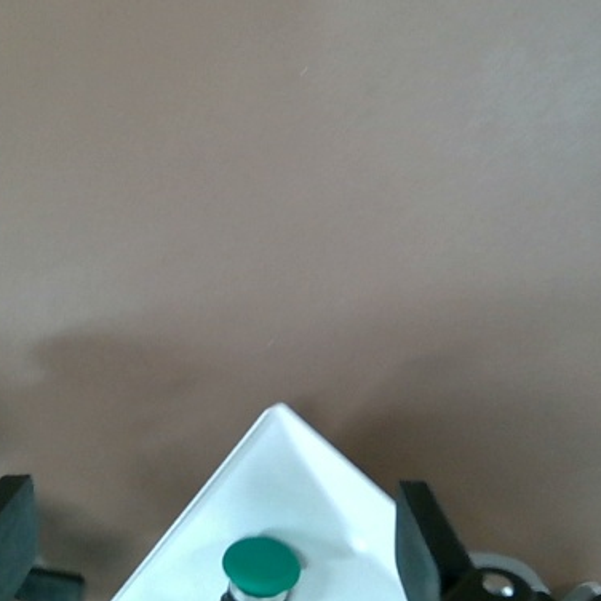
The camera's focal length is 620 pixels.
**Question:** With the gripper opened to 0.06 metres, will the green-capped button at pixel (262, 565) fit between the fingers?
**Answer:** Yes

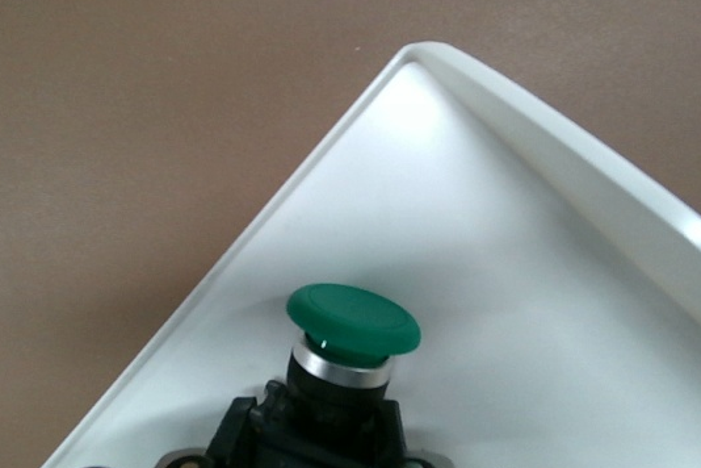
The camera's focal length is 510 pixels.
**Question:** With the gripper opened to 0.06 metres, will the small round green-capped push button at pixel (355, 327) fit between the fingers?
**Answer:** Yes

